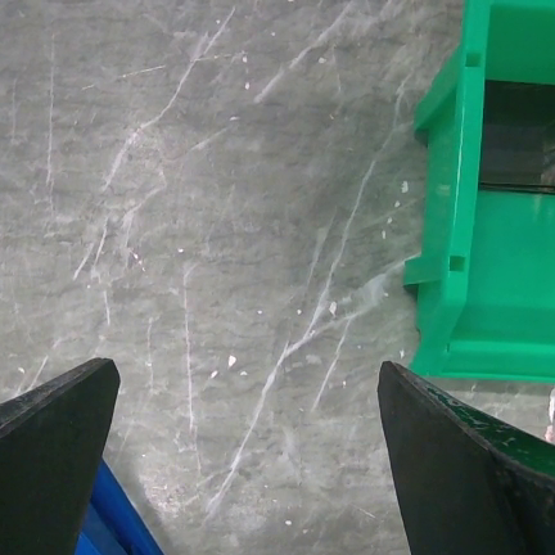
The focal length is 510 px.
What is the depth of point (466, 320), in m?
0.296
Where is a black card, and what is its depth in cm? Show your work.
Location: (541, 138)
Edge pixels: (539, 191), (547, 85)
Span in the image = sqrt((547 - 539)^2 + (191 - 85)^2) = 106 px
Physical span ≈ 5.9 cm
Distance = focal length * physical span / span in the image = 510 * 5.9 / 106 = 28.4 cm
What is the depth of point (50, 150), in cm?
29.9
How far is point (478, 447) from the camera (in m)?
0.092
